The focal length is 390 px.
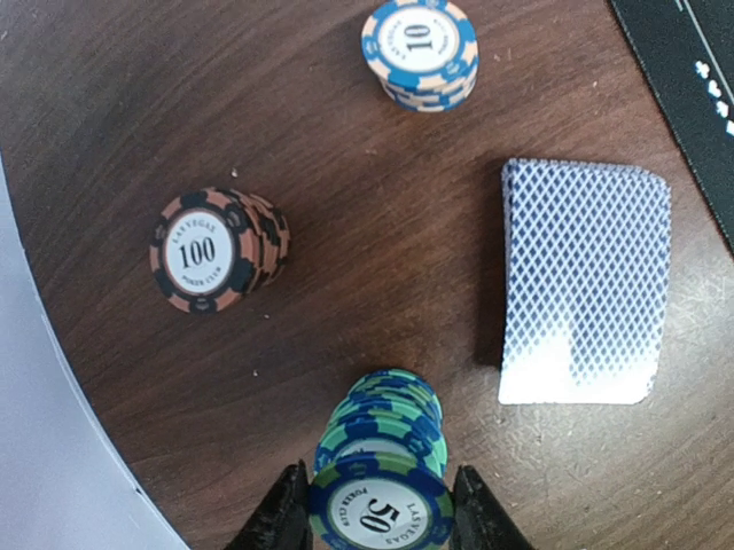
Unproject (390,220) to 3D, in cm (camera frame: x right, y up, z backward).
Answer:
(0.5, 2.5, -14.8)

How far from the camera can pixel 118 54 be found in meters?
0.154

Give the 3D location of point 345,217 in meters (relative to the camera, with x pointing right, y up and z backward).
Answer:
(-0.012, 0.027, -0.149)

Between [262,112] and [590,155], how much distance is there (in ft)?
0.456

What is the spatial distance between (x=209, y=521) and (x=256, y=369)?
0.101m

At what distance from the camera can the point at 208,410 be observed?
0.163 meters

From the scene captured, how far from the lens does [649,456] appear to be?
0.470 ft

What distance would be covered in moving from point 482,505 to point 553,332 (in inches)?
3.00

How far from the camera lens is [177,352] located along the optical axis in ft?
0.533

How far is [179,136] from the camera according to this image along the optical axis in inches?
6.06

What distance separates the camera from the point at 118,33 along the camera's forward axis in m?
0.153

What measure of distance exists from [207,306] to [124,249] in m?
0.087

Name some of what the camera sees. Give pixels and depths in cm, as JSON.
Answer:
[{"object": "card deck", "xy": [586, 280], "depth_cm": 12.3}, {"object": "bench", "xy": [379, 206], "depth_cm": 14.8}]

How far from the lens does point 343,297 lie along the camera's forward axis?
152 millimetres

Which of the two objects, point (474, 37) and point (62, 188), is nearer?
point (474, 37)

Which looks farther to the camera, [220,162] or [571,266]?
[220,162]

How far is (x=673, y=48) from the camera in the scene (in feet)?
0.405

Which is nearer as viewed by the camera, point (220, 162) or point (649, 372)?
point (649, 372)
